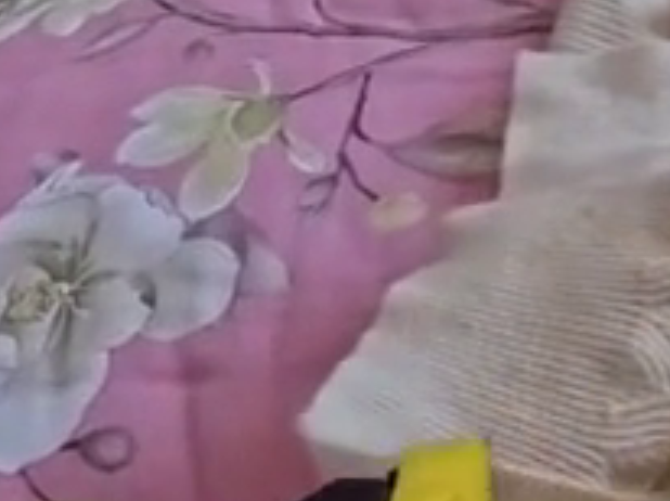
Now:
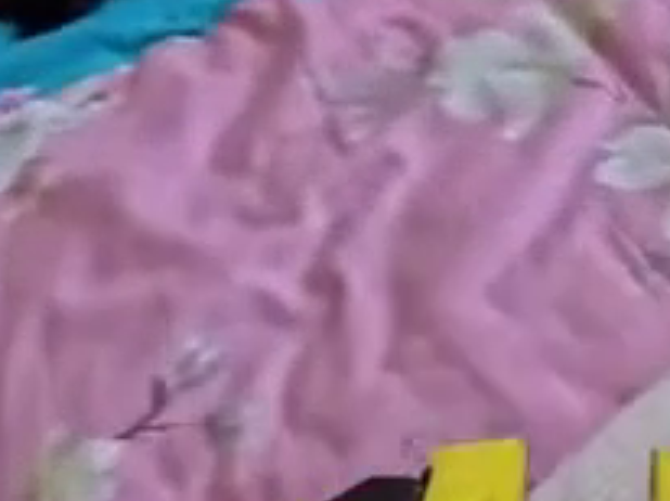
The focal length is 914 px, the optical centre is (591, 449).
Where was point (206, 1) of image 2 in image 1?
out of view
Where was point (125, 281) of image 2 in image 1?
out of view
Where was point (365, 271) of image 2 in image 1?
out of view
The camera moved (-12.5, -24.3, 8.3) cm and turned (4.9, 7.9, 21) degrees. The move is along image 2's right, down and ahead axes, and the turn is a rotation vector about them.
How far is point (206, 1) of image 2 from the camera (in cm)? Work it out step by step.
In image 1: out of view, so can't triangulate
Depth by eye: about 60.3 cm
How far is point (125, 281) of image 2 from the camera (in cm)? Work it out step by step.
In image 1: out of view, so can't triangulate
Depth by eye: about 42.5 cm
